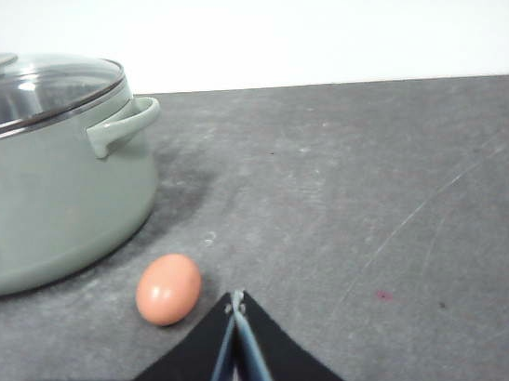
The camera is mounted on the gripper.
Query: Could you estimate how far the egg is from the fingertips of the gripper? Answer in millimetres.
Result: Close to 158 millimeters.
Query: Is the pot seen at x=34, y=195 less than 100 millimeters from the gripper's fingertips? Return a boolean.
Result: False
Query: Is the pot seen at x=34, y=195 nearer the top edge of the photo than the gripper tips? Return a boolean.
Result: True.
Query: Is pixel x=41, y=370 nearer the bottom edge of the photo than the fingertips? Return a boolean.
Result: True.
